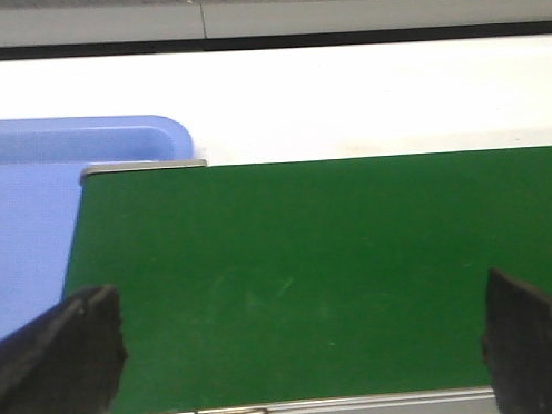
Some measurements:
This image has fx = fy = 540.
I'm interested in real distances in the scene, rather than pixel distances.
Going straight from the spot at pixel (305,178) to the spot at pixel (38,176) covers 0.22 m.
The spot at pixel (482,222) appears at a camera distance of 0.32 m.
The camera sees the spot at pixel (264,373) at a depth of 0.28 m.
